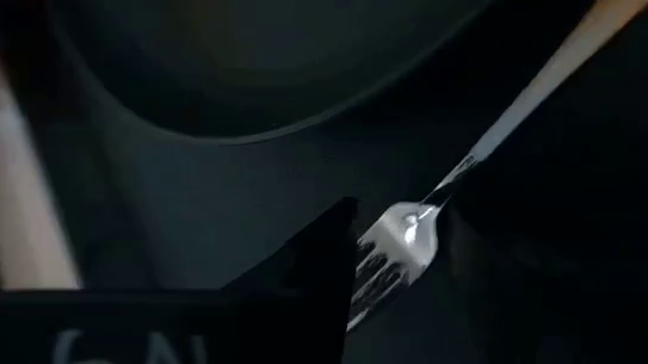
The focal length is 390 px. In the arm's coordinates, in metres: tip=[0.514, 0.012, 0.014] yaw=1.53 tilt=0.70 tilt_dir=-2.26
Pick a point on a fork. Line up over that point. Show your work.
Fork: at (502, 137)
Going straight down, the gripper lands at: (421, 217)
Gap right in the image: about 0.024 m
Gap up in the image: about 0.023 m
Image right, in the arm's axes = (cos(yaw), sin(yaw)) = (cos(1.53), sin(1.53)) = (0.041, 0.999)
Image up, in the arm's axes = (-sin(yaw), cos(yaw)) = (-0.999, 0.041)
Move = gap right * image right + gap up * image up = 0.024 * (0.041, 0.999) + 0.023 * (-0.999, 0.041) = (-0.022, 0.025) m
Target = tip + move = (0.514, 0.012) + (-0.022, 0.025) = (0.492, 0.037) m
Distance to move = sqrt((-0.022)^2 + 0.025^2) = 0.033 m
Lined up before the move (within 0.02 m)? 0.033 >= 0.02, so no
